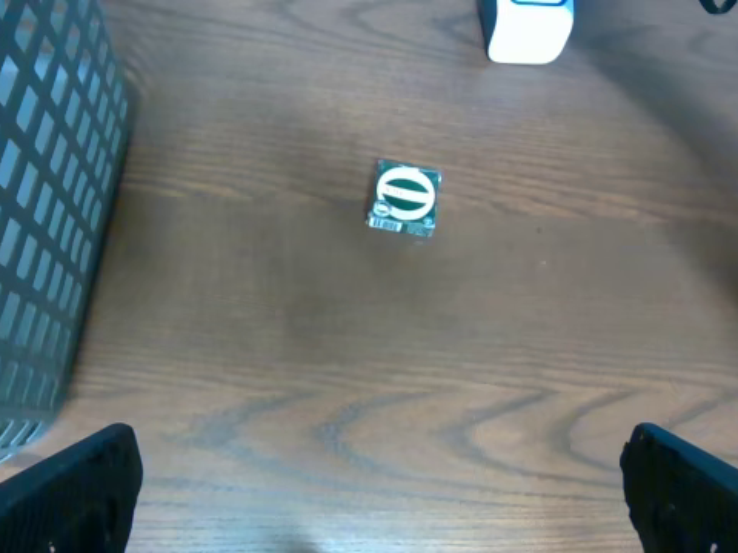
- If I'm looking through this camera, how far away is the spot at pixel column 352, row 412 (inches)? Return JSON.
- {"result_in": 17.0}
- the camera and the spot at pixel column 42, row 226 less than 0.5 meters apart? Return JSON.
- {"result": true}
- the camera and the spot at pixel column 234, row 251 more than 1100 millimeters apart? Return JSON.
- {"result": false}
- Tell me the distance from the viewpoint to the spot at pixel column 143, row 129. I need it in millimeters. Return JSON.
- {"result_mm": 500}
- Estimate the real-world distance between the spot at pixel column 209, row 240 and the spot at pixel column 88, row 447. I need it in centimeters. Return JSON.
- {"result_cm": 40.6}
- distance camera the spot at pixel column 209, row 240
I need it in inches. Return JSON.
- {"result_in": 18.5}
